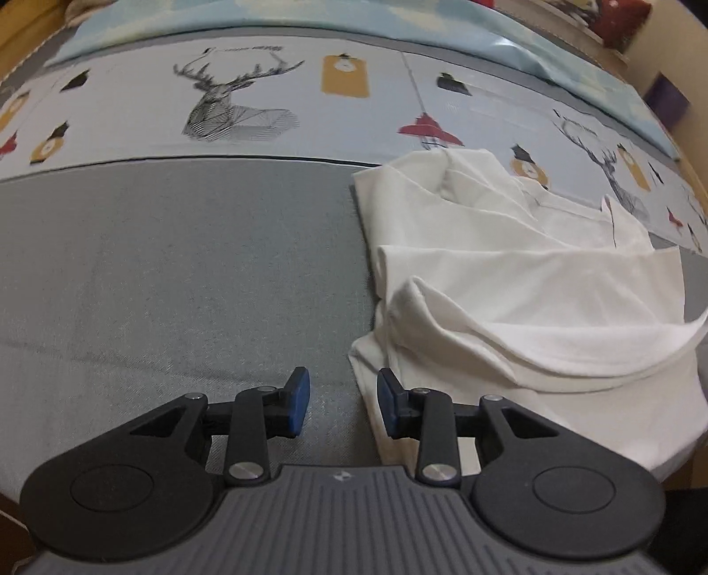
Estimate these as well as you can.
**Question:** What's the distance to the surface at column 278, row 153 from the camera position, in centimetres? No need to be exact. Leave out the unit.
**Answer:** 29

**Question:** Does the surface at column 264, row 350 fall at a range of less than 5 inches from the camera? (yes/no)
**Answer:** No.

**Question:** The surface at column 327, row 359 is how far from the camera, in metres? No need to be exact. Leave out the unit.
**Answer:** 0.22

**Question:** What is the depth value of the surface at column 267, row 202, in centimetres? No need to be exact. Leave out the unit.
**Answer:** 27

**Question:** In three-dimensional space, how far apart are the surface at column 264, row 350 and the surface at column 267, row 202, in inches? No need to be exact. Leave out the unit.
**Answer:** 5

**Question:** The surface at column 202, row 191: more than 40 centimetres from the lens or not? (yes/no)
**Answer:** No.

